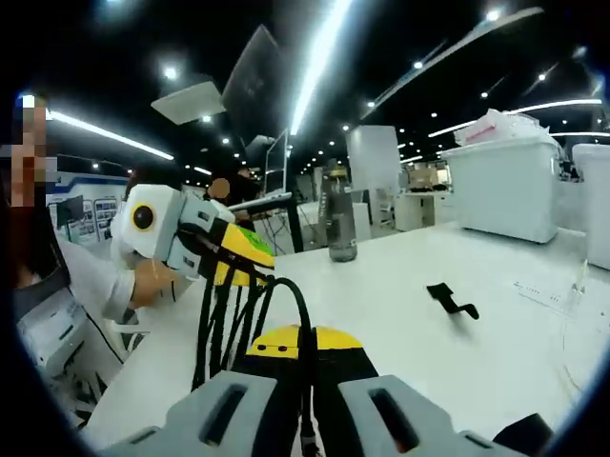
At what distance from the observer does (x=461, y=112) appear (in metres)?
3.291

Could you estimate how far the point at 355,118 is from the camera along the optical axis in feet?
14.286

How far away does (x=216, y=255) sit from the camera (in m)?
0.153

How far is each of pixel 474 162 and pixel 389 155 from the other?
4.836 m

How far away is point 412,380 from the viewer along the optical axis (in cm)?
12.8

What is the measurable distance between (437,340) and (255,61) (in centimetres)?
94.8

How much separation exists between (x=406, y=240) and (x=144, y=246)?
0.635 meters

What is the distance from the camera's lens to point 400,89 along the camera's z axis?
10.078 ft

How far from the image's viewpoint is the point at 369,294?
0.311 meters

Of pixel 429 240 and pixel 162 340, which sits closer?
pixel 162 340

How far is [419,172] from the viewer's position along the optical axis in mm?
3761

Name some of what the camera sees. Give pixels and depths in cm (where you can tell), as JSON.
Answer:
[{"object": "small black Velcro strap", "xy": [448, 299], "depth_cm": 23.6}, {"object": "cable", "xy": [219, 318]}, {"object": "dark water bottle", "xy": [341, 225]}, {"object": "table", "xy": [400, 334], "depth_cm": 19.9}]

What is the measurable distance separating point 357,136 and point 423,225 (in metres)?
2.832

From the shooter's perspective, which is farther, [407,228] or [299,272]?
[407,228]

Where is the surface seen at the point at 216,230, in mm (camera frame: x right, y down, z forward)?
(-83, 2, 157)

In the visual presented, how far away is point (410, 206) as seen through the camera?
11.631 feet

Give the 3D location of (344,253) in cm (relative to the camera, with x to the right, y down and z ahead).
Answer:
(7.3, 6.1, 48.3)

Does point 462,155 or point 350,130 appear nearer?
point 462,155
